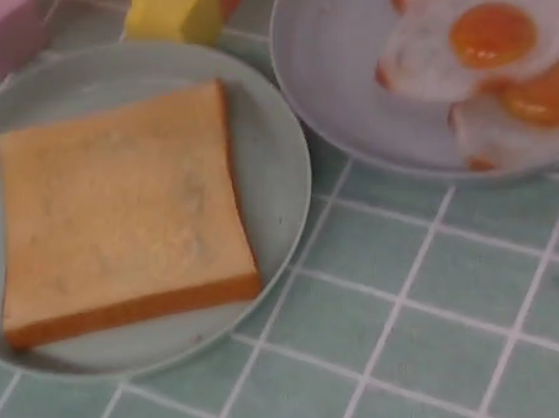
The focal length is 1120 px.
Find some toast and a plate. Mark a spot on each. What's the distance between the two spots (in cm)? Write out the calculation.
Toast: pixel (126, 237), depth ~ 49.1 cm
Plate: pixel (109, 77), depth ~ 56.9 cm
Offset in the image plane ~ 9.1 cm
Depth offset = 56.9 - 49.1 = 7.8 cm
Distance = sqrt(offset in the image plane**2 + depth offset**2) = sqrt(9.1**2 + 7.8**2) = 12.0 cm
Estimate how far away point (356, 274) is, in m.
0.498
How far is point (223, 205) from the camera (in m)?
0.492
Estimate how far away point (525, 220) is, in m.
0.490
